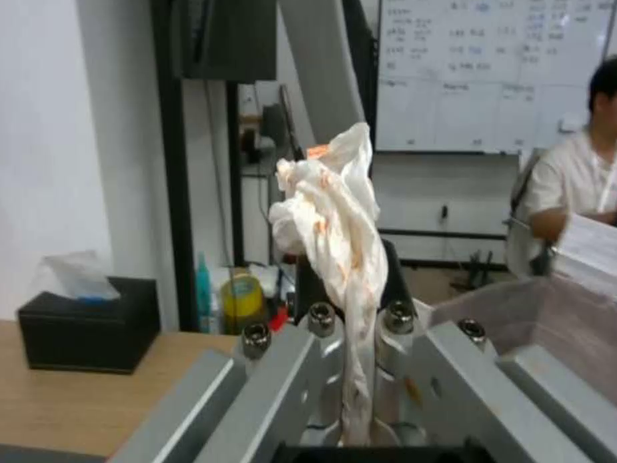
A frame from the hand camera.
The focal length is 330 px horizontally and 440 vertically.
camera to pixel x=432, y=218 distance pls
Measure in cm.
Approx. 303.6 cm.
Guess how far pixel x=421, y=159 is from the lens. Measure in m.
Approx. 2.883 m.
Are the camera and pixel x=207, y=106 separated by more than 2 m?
No.
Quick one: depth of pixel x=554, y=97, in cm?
Approx. 262.3 cm.
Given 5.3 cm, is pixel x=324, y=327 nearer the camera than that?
No.
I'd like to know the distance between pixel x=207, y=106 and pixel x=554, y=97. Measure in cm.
Approx. 286.7 cm.
